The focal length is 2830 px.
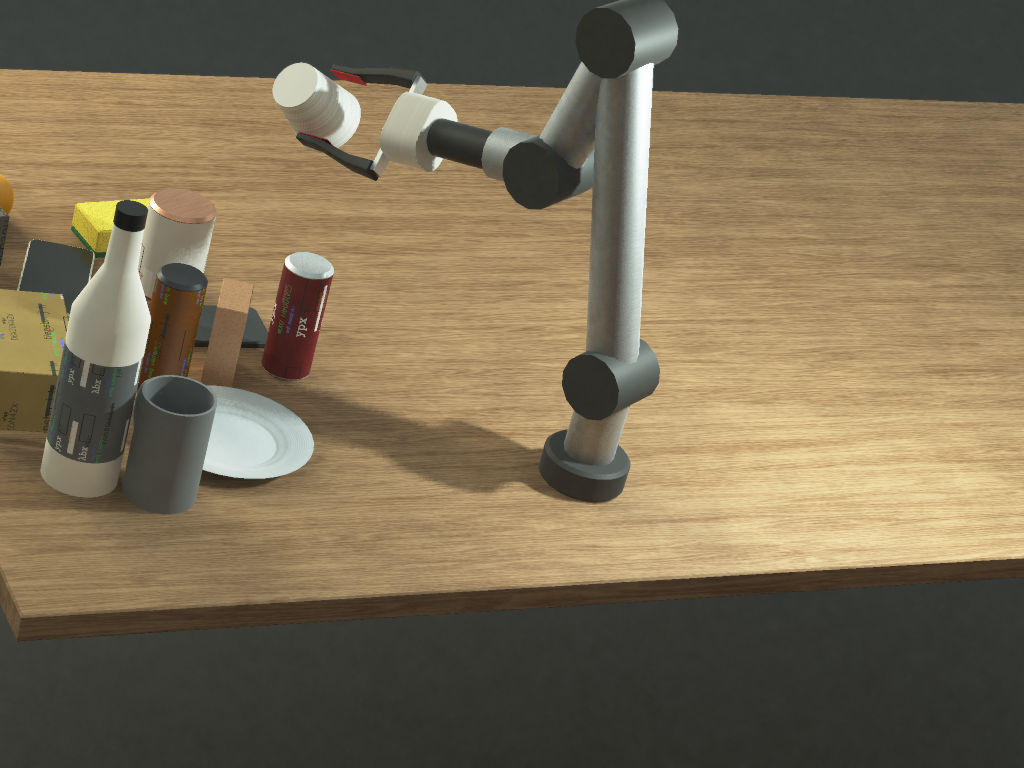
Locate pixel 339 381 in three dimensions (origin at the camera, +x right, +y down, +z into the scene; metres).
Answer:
(-0.186, -0.003, 3.050)

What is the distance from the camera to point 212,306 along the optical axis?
122.25 inches

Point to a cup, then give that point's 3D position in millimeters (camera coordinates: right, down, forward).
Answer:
(316,104), at (-210, -300, 3035)

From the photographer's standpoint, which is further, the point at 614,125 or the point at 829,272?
the point at 829,272

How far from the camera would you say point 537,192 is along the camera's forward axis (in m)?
2.880

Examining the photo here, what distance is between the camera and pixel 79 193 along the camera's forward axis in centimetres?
327.2

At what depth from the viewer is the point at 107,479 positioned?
2.746m

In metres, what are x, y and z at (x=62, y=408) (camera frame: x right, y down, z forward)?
(-0.430, 0.023, 2.704)

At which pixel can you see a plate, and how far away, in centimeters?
[255,437], 290.4 centimeters

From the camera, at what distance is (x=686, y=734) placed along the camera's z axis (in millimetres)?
4024

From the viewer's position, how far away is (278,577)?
8.879 feet

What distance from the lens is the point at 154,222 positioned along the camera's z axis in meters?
3.057

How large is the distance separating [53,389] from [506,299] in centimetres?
68.3

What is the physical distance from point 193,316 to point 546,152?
1.307 feet

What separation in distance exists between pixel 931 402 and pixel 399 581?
2.829 feet

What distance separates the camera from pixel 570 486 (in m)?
2.950

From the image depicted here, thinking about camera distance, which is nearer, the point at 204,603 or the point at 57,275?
the point at 204,603

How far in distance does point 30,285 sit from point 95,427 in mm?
395

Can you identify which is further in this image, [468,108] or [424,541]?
[468,108]
